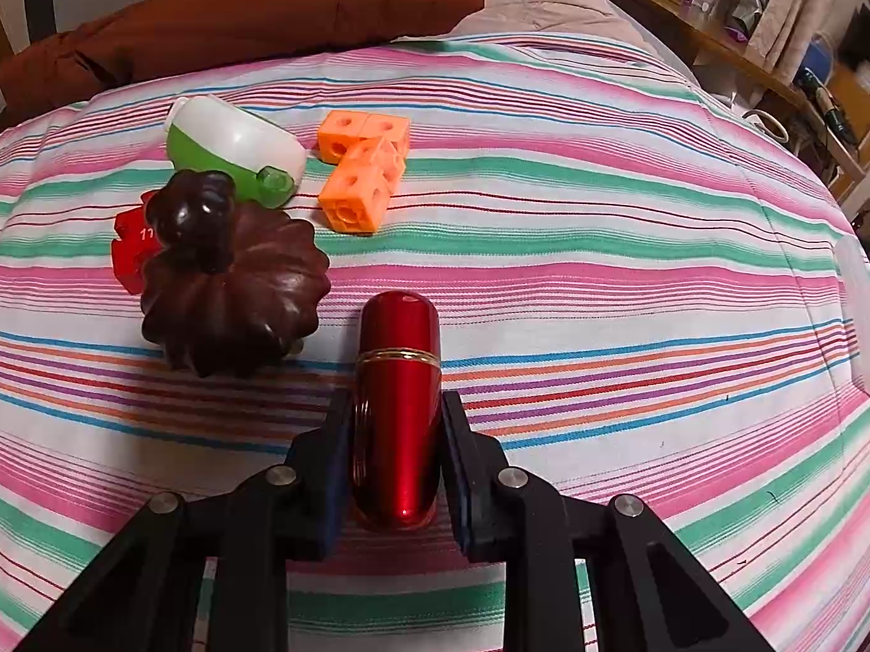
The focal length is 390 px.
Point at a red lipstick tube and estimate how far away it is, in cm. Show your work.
Location: (397, 397)
Edges: (354, 408), (440, 411)
Size in the image = √((440 − 354)² + (411 − 408)²) = 86 px
Actual size ≈ 2.4 cm
Distance = focal length × actual size ÷ size in the image = 390 × 2.4 ÷ 86 = 10.9 cm
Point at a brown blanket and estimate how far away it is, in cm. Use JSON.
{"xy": [283, 4], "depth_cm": 19.3}
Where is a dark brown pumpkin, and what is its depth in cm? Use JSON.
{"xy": [233, 288], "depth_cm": 10.3}
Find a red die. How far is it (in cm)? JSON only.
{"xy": [135, 244], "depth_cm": 13.3}
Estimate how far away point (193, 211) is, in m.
0.079
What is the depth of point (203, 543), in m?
0.063
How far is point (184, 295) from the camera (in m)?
0.102
